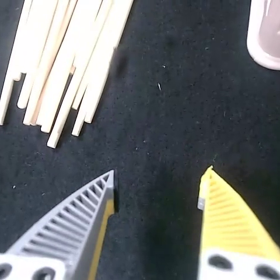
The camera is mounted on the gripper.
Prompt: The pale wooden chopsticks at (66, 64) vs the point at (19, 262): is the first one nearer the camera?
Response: No

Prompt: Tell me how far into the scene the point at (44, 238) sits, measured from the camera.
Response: 8.6 cm

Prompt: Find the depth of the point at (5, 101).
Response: 18.2 cm

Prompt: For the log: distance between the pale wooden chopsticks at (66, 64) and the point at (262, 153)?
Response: 13.7 cm

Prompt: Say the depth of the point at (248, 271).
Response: 7.3 cm

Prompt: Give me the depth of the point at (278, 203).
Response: 14.6 cm

